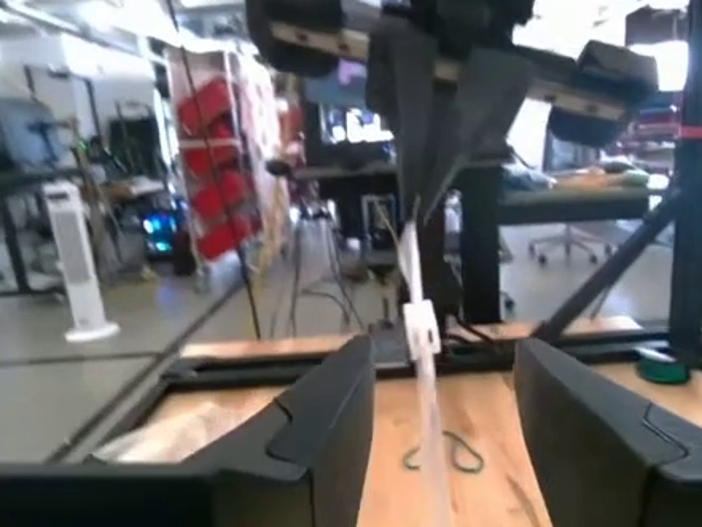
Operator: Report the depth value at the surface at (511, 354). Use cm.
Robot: 70.0cm
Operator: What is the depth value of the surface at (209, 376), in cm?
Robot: 74.5cm
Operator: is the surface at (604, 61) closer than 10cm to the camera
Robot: no
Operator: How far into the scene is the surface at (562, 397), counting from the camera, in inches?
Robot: 3.1in
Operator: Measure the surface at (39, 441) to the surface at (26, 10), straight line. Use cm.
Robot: 432.7cm
